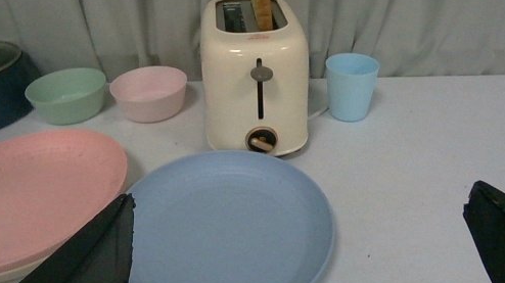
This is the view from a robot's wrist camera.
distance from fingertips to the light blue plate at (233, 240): 33.1 cm.
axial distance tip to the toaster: 33.0 cm.
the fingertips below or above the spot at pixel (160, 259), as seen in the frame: Above.
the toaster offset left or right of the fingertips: 0.4 cm left.
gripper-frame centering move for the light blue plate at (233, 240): 2.6 cm left, 25.4 cm down.
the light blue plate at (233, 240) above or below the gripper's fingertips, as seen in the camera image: Below.
